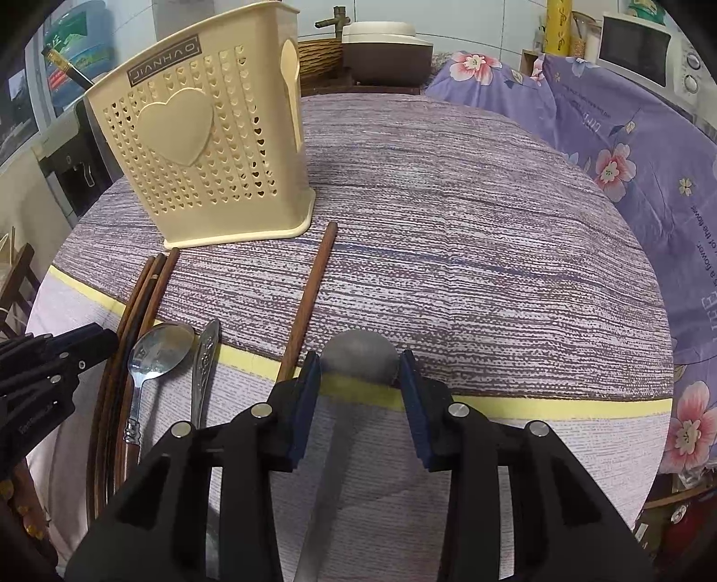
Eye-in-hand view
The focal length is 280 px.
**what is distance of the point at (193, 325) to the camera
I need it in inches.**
5.8 in

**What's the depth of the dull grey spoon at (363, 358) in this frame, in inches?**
4.8 in

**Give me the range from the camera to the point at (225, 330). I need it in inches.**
5.7 in

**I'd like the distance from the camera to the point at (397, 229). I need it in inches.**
7.5 in

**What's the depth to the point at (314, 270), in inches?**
6.5 in

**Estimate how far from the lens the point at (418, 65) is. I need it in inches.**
20.0 in

